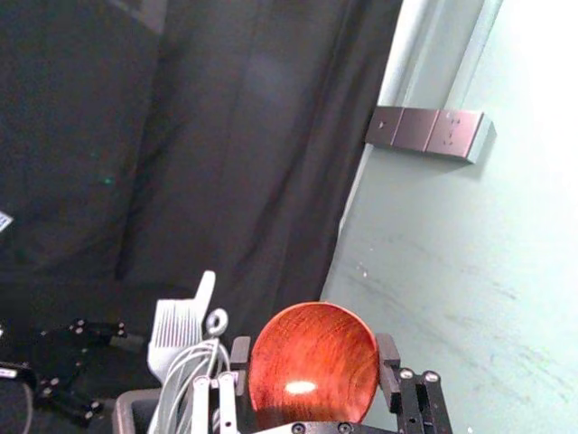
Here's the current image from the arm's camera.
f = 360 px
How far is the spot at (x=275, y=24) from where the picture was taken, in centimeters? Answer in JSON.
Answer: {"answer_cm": 75.6}
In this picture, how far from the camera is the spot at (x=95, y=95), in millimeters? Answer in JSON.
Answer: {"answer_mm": 654}
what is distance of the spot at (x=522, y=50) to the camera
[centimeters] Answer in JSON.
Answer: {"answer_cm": 63.2}
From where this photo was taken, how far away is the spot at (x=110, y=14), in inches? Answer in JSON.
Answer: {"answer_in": 24.6}
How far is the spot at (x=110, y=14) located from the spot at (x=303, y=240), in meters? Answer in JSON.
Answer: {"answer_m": 0.616}
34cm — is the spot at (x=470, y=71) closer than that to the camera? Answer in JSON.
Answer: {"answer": false}
